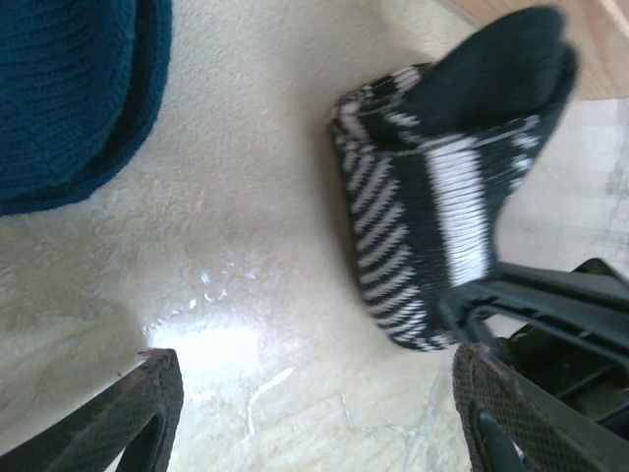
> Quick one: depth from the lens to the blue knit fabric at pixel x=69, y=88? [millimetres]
Roughly 65 mm.
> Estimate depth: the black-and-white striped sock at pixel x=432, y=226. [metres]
Roughly 0.114 m.
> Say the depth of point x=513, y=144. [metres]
Roughly 0.097 m.
